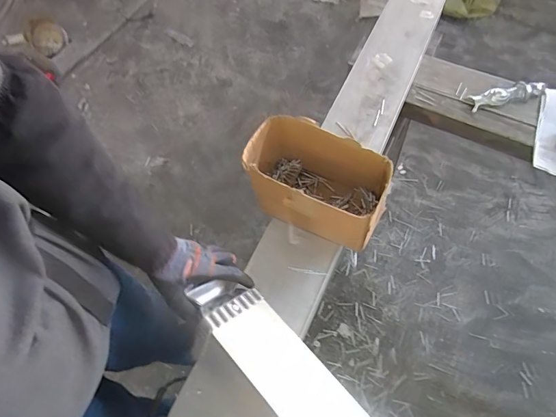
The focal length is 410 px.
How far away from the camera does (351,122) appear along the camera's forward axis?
3.023 feet

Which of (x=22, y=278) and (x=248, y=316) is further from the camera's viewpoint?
(x=248, y=316)

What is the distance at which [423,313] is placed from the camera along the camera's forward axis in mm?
1312

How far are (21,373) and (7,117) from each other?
253 mm

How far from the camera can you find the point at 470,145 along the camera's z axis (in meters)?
1.599

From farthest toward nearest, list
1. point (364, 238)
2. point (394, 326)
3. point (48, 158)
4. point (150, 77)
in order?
point (150, 77) > point (394, 326) > point (364, 238) > point (48, 158)

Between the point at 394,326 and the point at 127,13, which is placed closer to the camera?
the point at 394,326

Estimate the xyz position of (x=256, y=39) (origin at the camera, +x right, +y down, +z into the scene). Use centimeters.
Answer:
(-10.3, -82.4, 200.8)

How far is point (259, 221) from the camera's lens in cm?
151.0

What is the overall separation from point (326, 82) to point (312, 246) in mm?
1192

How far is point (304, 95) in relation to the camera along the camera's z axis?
5.826ft

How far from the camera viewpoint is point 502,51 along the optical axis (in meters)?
1.830

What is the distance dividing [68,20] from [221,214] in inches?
56.94

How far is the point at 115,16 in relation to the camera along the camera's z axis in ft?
6.975

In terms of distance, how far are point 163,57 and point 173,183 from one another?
0.714m

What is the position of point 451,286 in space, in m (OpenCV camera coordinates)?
(0.592, 0.265, 1.345)

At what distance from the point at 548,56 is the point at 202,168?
5.297 feet

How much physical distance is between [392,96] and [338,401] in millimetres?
683

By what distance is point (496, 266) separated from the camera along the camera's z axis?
1362mm

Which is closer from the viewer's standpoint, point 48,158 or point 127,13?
point 48,158

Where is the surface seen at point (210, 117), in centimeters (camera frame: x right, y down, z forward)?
(-28.1, -38.8, 177.2)

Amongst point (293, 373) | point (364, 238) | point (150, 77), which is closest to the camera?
point (293, 373)

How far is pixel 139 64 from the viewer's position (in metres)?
1.955
